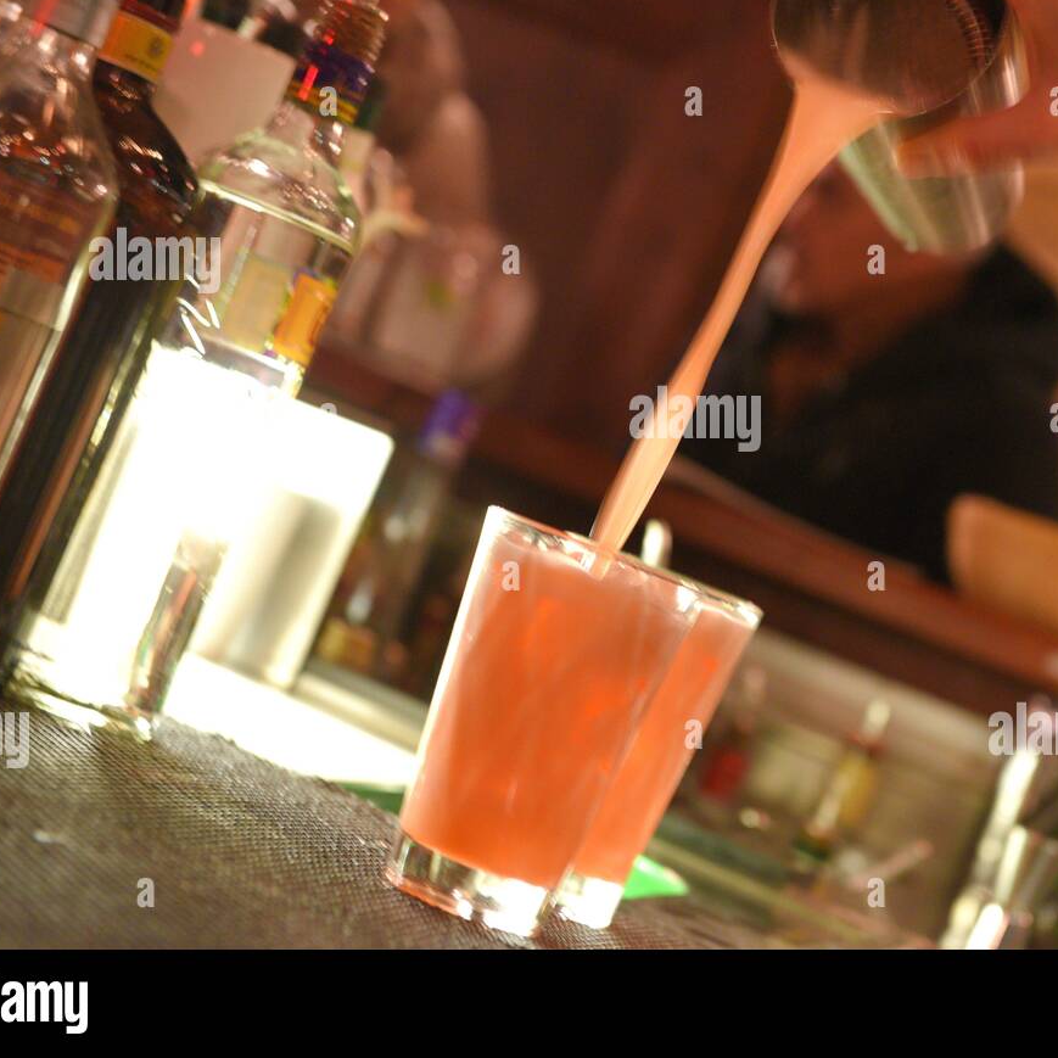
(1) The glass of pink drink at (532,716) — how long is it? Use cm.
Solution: 11.7
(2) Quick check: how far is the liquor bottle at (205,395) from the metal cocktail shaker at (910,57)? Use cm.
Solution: 28.6
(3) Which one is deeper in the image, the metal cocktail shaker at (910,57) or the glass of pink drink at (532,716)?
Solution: metal cocktail shaker
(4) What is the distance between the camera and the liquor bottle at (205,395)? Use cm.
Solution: 81.2
